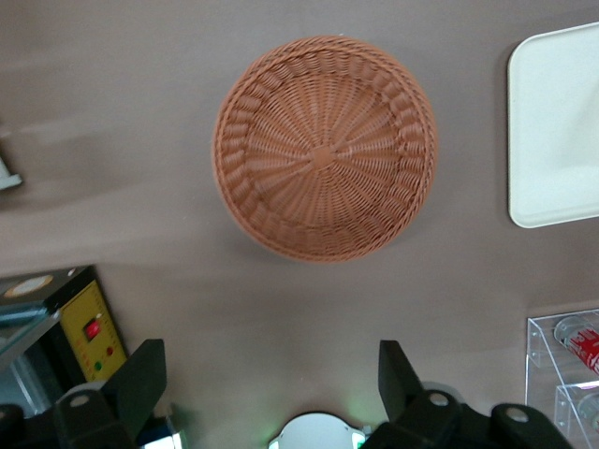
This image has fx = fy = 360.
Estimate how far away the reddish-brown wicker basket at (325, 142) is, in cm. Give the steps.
Actual span ≈ 28.7 cm
Opposite edges: (325, 36), (325, 261)
Apparent span = 261 - 36 = 225 px
Distance = focal length · actual span / apparent span = 360 · 28.7 / 225 = 45.9 cm
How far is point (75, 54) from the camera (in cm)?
48.6
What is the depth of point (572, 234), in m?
0.557
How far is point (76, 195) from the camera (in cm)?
55.0
